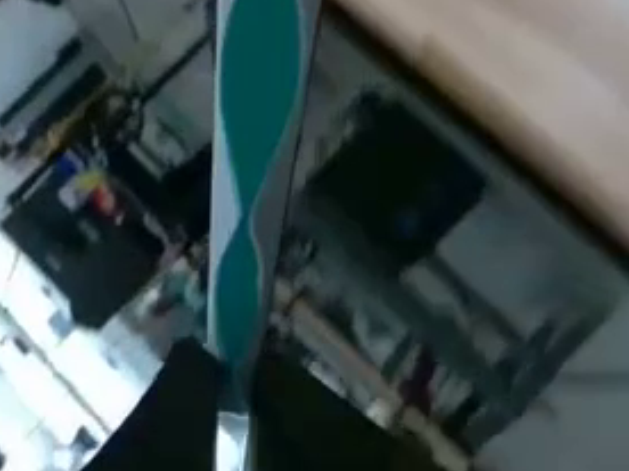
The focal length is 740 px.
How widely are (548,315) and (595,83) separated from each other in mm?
3405

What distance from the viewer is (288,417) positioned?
0.081 meters

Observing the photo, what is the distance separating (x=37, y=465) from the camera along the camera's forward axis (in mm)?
3639

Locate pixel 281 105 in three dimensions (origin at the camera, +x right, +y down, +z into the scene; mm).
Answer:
(-4, -14, 81)

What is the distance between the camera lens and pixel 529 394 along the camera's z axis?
11.585 ft

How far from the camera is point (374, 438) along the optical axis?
7.7 cm

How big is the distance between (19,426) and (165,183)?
1.540m

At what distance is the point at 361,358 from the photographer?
3.532 meters

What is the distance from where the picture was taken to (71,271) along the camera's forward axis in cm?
314.3

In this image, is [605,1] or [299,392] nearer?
[299,392]

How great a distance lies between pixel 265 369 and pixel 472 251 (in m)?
3.646

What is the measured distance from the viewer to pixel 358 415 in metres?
0.084

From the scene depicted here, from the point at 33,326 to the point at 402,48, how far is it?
3.660 meters

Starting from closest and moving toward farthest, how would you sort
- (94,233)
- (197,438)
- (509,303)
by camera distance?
(197,438) → (94,233) → (509,303)

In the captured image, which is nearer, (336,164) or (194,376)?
(194,376)

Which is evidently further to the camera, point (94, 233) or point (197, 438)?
point (94, 233)

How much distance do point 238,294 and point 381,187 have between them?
10.258 ft

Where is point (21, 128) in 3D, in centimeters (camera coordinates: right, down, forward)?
(-169.3, -62.4, 405.4)

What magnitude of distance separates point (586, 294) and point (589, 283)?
0.340 feet

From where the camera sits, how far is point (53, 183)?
3132mm

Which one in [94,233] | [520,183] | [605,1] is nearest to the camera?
[605,1]

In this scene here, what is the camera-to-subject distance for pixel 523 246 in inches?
138.89

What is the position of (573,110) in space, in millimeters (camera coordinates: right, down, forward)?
(143, -71, 461)
